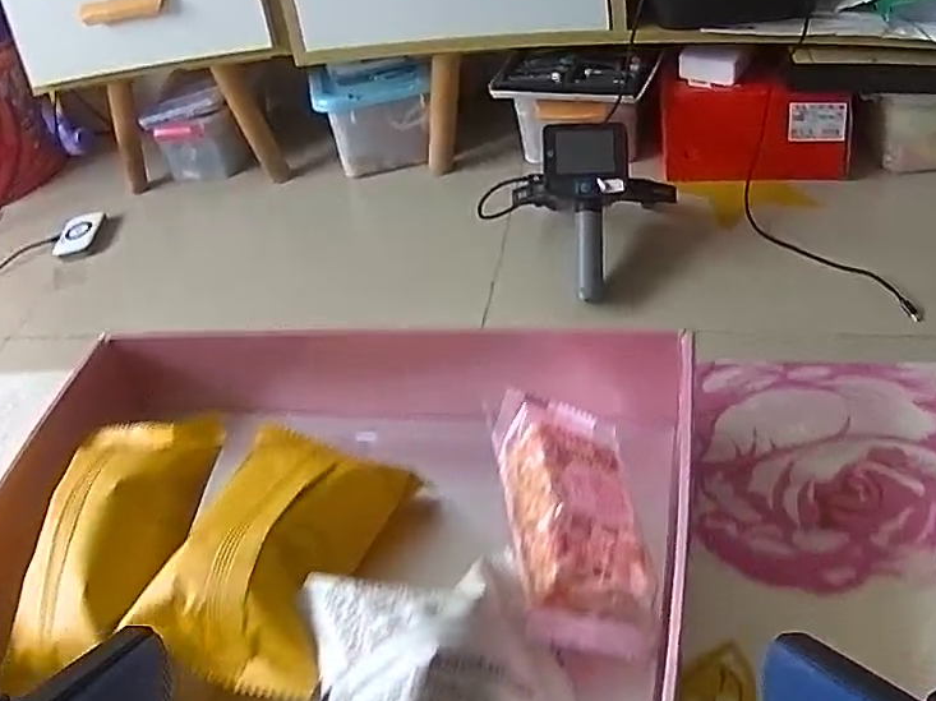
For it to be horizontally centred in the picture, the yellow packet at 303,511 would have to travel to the right.
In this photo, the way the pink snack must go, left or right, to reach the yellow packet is left.
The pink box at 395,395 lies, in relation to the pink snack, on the left side of it in the image.
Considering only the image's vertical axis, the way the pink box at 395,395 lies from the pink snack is up.
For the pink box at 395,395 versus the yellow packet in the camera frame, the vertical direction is up.
